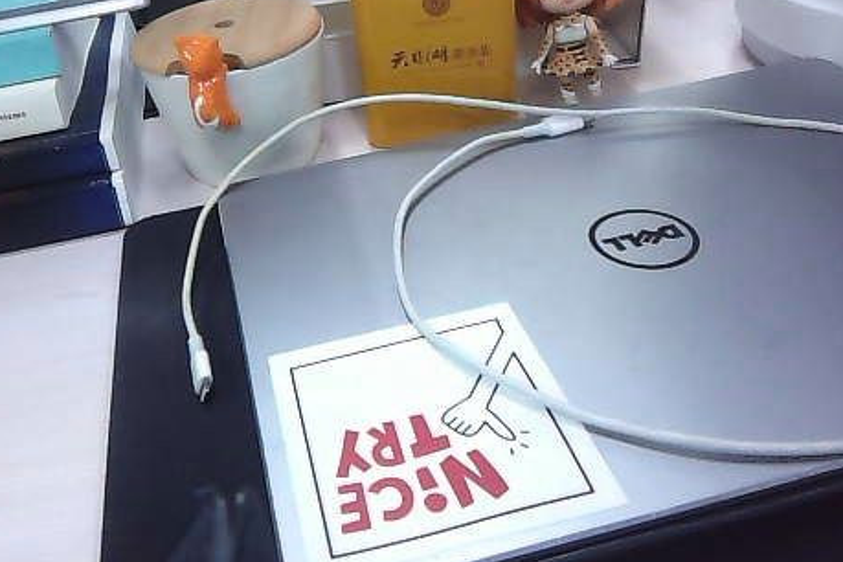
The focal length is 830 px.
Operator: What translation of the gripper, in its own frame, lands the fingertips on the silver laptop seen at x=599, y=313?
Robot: right: 10.8 cm, down: 11.6 cm, forward: 17.2 cm
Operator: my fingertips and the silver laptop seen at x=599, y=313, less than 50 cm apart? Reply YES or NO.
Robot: YES
